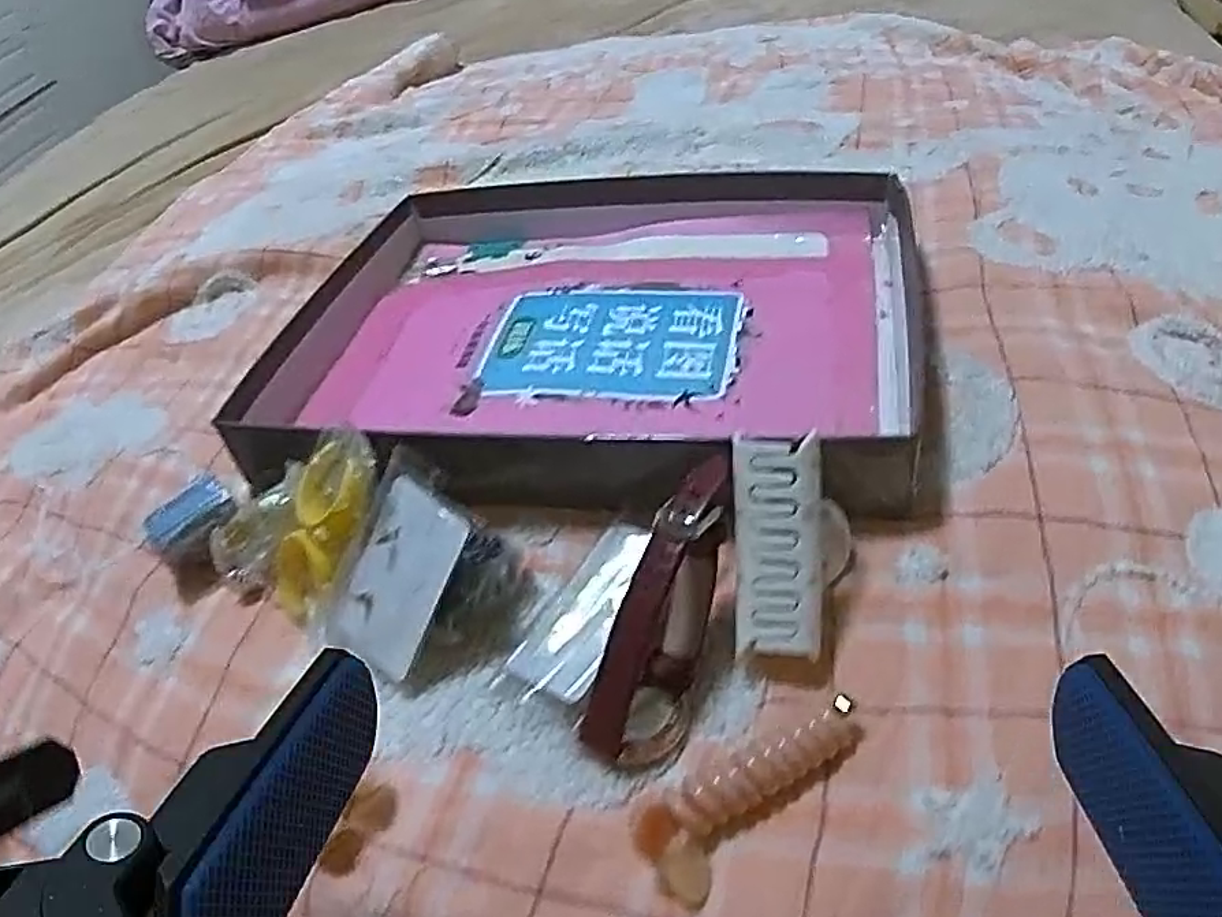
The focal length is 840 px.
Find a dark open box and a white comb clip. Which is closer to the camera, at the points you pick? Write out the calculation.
Dark open box: at (908, 354), depth: about 34.2 cm
White comb clip: at (785, 545), depth: about 26.3 cm
Compare the depths: 26.3 < 34.2
Closer to the camera: white comb clip
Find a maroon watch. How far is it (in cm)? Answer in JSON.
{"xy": [662, 627], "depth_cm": 27.4}
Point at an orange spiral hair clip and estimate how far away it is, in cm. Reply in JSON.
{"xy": [764, 785], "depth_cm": 23.0}
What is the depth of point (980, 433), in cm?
33.1
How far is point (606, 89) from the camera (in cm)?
72.2
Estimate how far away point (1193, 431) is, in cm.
31.7
